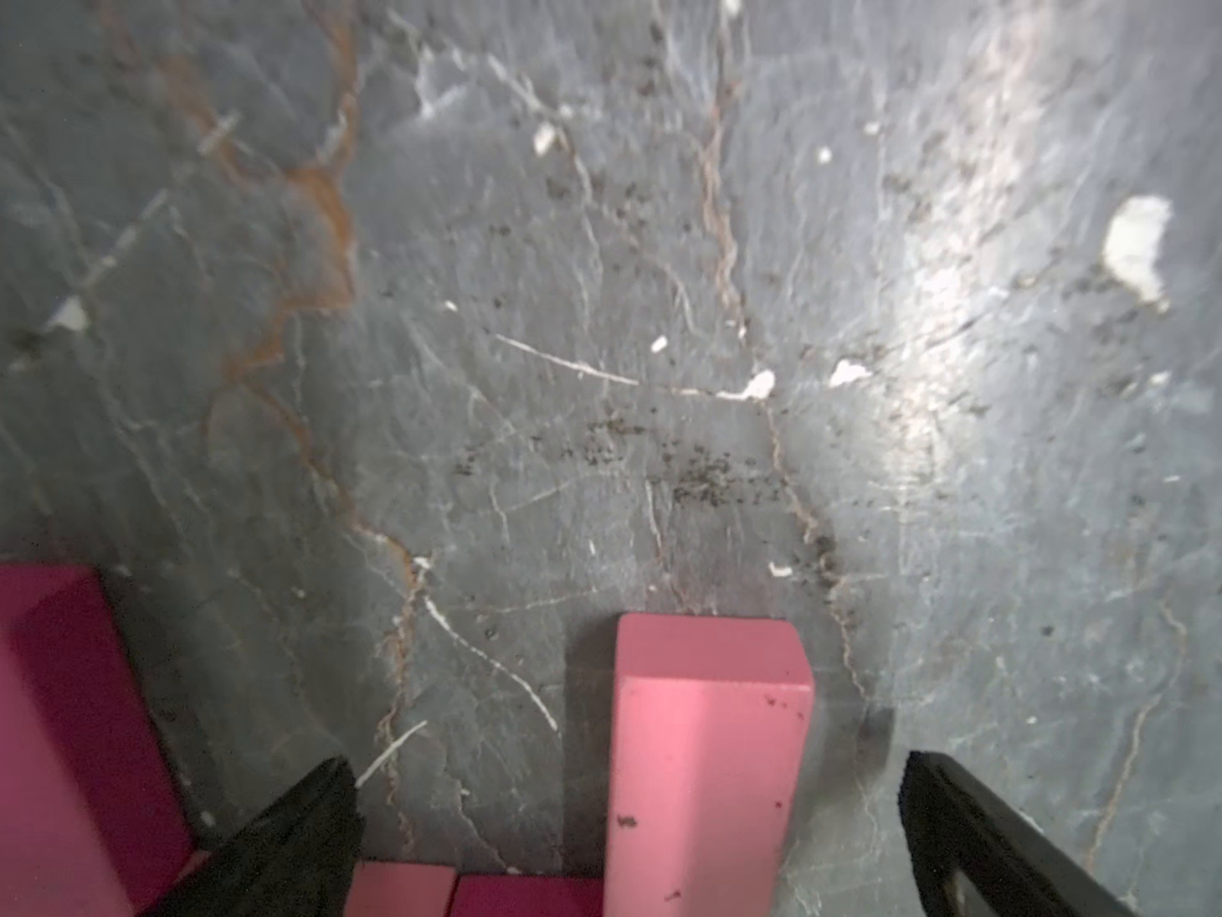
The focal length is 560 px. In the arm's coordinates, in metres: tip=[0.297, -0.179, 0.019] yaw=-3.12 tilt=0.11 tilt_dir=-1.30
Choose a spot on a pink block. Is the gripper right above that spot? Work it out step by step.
Pink block: pixel (701, 785)
Going straight down, the gripper lands at: (636, 798)
Gap right in the image ≈ 0.010 m
Gap up in the image ≈ 0.010 m
Image right, in the arm's axes = (cos(yaw), sin(yaw)) = (cos(-3.12), sin(-3.12)) = (-1.000, -0.022)
Image up, in the arm's axes = (-sin(yaw), cos(yaw)) = (0.022, -1.000)
Move = gap right * image right + gap up * image up = 0.010 * (-1.000, -0.022) + 0.010 * (0.022, -1.000) = (-0.010, -0.010) m
Target = tip + move = (0.297, -0.179) + (-0.010, -0.010) = (0.287, -0.189) m
Length of the move = sqrt((-0.010)^2 + (-0.010)^2) = 0.014 m
Lined up (within 0.02 m)? 0.014 < 0.02, so yes
